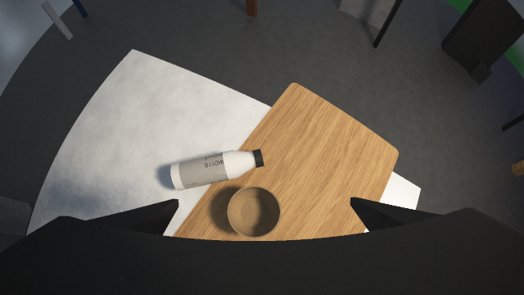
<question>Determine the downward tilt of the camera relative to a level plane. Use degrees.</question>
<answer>70°</answer>
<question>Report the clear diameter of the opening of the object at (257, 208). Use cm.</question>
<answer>7.7 centimeters</answer>
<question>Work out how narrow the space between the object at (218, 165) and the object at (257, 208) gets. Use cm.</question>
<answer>2.3 centimeters</answer>
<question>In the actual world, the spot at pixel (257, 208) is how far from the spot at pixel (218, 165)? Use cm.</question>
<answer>9.8 centimeters</answer>
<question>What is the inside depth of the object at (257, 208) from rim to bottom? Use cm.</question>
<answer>3.4 centimeters</answer>
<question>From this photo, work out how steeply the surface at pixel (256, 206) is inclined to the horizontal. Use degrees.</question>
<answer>0°</answer>
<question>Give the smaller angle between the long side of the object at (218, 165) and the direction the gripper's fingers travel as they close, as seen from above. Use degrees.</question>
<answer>13°</answer>
